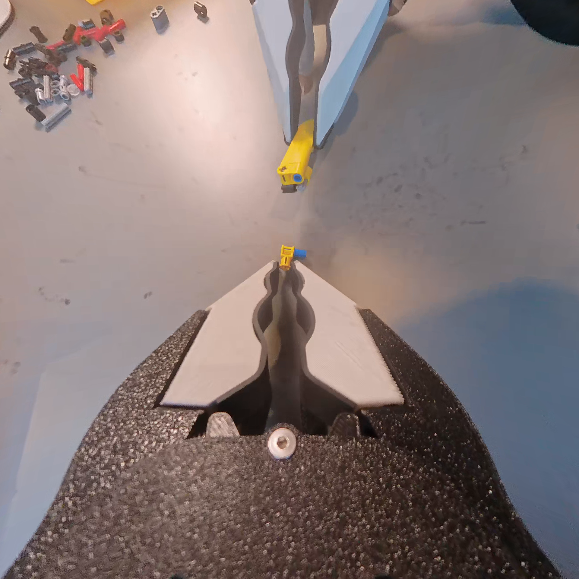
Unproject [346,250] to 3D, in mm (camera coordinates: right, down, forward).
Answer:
(37, -25, 157)

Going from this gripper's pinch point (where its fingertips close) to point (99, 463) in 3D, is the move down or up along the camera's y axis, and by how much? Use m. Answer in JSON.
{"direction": "down", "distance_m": 0.052}

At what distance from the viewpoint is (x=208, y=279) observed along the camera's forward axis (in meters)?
0.155

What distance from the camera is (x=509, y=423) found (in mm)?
131

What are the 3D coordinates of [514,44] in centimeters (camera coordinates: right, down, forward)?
(18.0, -19.6, 19.4)

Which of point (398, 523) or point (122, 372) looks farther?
point (122, 372)

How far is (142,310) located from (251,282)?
0.277 feet

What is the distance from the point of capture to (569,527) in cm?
11.9

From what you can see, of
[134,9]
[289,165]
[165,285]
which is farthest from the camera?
[134,9]

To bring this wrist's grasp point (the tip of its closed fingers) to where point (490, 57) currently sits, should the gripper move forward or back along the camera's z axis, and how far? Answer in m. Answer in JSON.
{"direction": "forward", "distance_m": 0.040}

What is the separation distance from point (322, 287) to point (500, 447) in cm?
12.9

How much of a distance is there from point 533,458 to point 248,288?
17.1 centimetres

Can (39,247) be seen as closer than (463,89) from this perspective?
Yes

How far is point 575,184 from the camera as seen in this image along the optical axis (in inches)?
6.44

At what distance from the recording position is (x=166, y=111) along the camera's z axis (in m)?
0.188

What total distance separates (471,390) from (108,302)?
8.70 inches

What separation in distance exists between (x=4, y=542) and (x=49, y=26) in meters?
0.375

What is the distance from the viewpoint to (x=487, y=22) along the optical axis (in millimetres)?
201

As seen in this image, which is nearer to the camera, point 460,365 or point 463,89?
point 460,365

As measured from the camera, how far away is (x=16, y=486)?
12.9 cm

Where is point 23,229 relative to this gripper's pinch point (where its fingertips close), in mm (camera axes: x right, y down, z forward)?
(-182, -26, 13)

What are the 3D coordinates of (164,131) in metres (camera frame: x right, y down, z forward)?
(-0.094, -0.119, 0.183)

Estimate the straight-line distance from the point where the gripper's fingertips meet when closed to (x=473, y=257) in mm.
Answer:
116

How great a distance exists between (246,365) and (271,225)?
0.111 m

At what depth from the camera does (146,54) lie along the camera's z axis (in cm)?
20.2

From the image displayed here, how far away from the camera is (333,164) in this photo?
17.3 centimetres

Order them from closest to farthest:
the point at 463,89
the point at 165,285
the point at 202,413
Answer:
the point at 202,413 → the point at 165,285 → the point at 463,89
